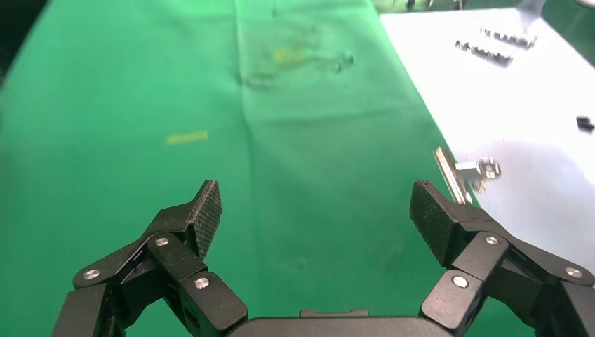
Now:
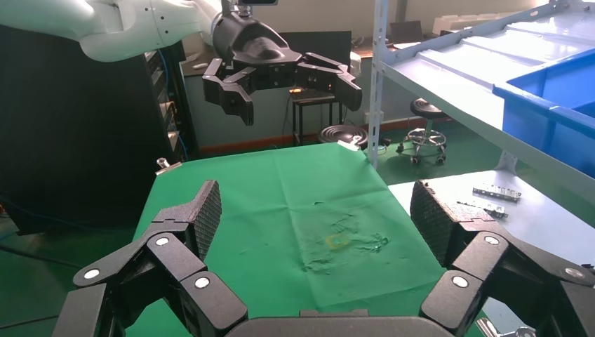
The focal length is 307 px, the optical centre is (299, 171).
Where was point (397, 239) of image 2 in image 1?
[365, 60]
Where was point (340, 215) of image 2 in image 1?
[301, 29]
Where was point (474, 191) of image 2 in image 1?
[481, 32]
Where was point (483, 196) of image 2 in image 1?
[490, 39]
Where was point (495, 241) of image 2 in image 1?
on the gripper
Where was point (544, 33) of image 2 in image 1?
out of view
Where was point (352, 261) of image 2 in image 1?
[302, 79]
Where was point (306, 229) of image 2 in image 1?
[254, 40]
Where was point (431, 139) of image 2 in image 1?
out of view
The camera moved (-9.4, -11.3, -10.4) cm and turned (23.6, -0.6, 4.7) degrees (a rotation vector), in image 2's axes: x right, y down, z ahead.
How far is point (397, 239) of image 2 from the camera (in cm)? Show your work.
Match in image 1: (365, 60)
Lens distortion: small
Without the rotation = (365, 60) rotated by (-23.6, 0.6, -4.7) degrees = (361, 186)
Parallax in y = 186 − 239 = -53 px
Pixels from centre = 186 − 171 = 15 px
Depth = (focal length × move down − pixels from centre × move ahead) / parallax = (307 × (-11.3) − 15 × (-10.4)) / (-53) = (-3469.1 − (-156)) / (-53) = -3313.1 / (-53) = 62.5 cm
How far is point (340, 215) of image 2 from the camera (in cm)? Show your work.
Match in image 1: (301, 29)
Lens distortion: small
Without the rotation = (301, 29) rotated by (-23.6, 0.6, -4.7) degrees = (298, 164)
Parallax in y = 164 − 215 = -51 px
Pixels from centre = 164 − 171 = -7 px
Depth = (focal length × move down − pixels from centre × move ahead) / parallax = (307 × (-11.3) − (-7) × (-10.4)) / (-51) = (-3469.1 − 72.8) / (-51) = -3541.9 / (-51) = 69.4 cm
